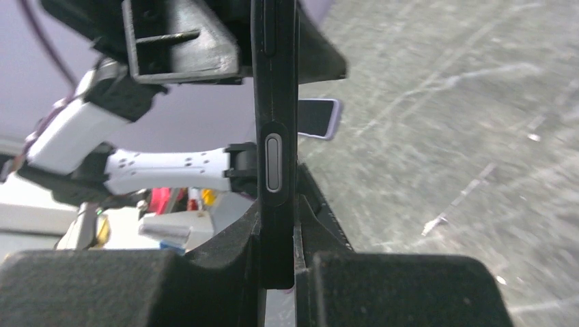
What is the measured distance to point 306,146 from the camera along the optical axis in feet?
1.981

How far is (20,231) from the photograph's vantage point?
8.746 ft

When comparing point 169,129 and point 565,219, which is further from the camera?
point 169,129

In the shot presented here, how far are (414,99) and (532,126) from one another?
15.1 centimetres

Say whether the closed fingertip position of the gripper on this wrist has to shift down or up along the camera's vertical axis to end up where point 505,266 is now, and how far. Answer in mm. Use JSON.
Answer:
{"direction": "down", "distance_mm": 82}

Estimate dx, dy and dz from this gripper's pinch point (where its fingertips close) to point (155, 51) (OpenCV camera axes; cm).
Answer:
(-7.6, -8.3, 2.3)

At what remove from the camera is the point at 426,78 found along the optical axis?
405 millimetres

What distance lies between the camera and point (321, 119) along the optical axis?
562mm

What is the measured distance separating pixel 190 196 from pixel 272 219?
1.132m

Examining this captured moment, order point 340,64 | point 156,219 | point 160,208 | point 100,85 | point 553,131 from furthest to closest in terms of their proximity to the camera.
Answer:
1. point 160,208
2. point 156,219
3. point 100,85
4. point 553,131
5. point 340,64

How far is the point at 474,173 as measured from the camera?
12.78 inches

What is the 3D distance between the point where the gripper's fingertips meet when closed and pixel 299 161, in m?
0.463

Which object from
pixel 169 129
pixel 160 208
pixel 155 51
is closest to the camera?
pixel 155 51

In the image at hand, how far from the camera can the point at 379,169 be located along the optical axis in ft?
1.428

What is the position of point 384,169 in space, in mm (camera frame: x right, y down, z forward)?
(130, 11, 427)

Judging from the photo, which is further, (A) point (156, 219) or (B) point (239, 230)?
(A) point (156, 219)

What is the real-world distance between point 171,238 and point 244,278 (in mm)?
886

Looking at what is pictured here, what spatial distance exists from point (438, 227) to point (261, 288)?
0.302m

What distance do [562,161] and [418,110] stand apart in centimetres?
17.1

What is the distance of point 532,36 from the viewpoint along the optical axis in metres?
0.308

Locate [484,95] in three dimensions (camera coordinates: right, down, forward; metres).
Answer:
(0.216, -0.077, 0.335)

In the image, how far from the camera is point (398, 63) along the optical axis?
17.85 inches

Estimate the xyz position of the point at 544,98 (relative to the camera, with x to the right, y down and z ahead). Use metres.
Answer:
(0.244, -0.062, 0.286)

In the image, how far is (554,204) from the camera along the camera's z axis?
0.262 m

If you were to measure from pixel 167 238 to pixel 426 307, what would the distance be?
0.937m

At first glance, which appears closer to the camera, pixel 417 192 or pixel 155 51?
pixel 155 51

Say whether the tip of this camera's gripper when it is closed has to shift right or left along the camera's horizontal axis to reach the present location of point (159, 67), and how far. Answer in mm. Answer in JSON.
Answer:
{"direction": "left", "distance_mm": 74}
